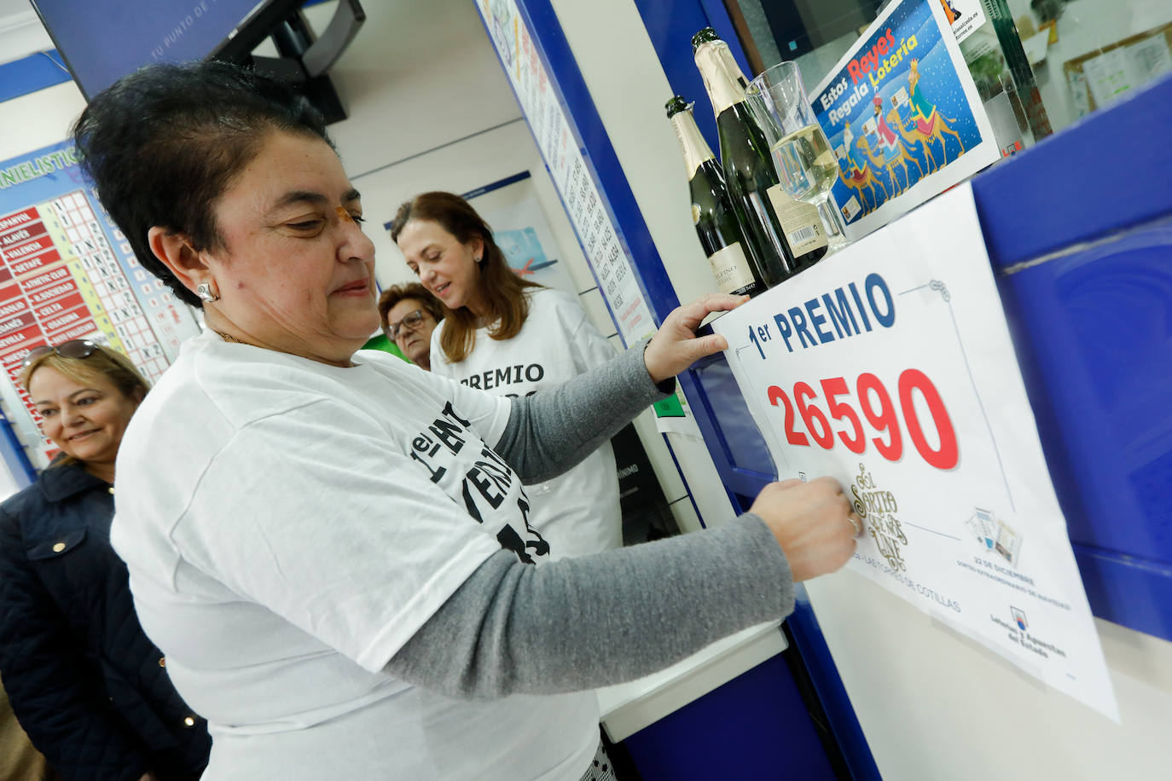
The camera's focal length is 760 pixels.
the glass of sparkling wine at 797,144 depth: 70 cm.
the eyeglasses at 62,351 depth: 155 cm.
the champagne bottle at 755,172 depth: 91 cm.
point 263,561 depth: 58 cm.
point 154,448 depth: 61 cm.
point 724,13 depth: 106 cm.
